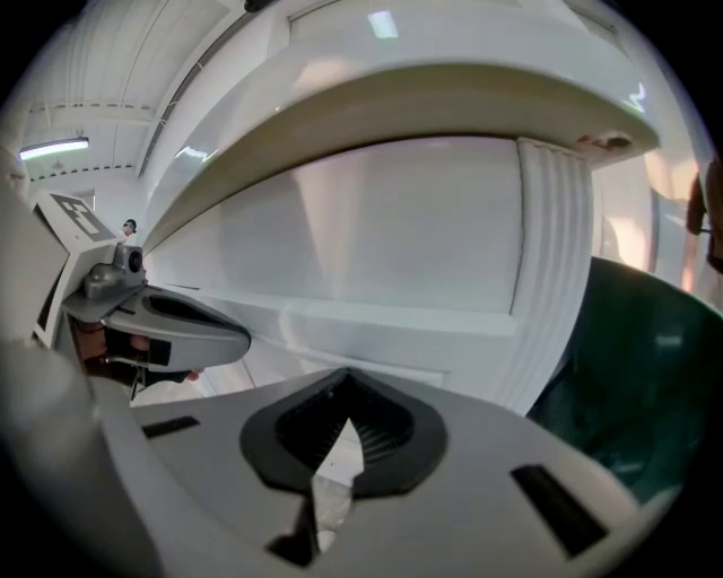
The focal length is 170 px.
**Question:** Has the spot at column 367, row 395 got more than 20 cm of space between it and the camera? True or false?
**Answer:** False.

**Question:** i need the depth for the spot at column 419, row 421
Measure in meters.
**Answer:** From where the picture was taken, the spot at column 419, row 421 is about 0.053 m away.

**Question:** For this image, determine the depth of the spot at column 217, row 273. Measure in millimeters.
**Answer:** In camera coordinates, the spot at column 217, row 273 has a depth of 142 mm.

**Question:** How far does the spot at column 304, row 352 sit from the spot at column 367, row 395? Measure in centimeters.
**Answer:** The spot at column 304, row 352 lies at a distance from the spot at column 367, row 395 of about 5.5 cm.

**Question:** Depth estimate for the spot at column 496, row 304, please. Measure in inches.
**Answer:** Looking through the camera, the spot at column 496, row 304 is about 3.1 in away.

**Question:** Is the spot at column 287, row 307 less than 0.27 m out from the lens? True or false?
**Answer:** True.

